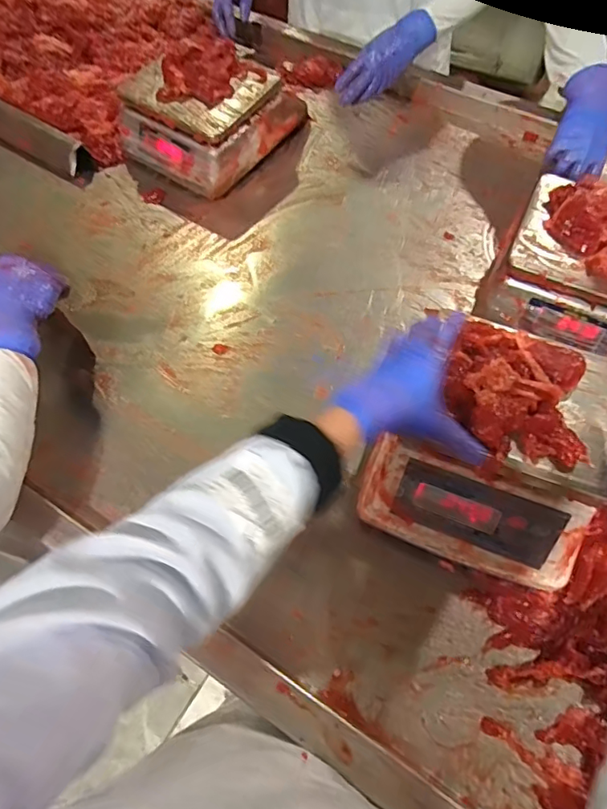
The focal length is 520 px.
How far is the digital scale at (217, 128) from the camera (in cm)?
90.8
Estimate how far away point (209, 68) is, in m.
0.815
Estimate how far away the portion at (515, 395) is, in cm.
50.5
